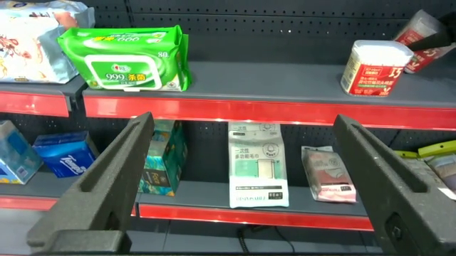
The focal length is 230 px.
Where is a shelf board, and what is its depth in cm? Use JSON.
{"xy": [35, 99], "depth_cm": 44.0}
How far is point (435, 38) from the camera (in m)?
0.419
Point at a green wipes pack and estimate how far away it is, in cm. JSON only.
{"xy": [130, 60], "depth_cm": 37.0}
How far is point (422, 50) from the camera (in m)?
0.447
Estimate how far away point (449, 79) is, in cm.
46.1
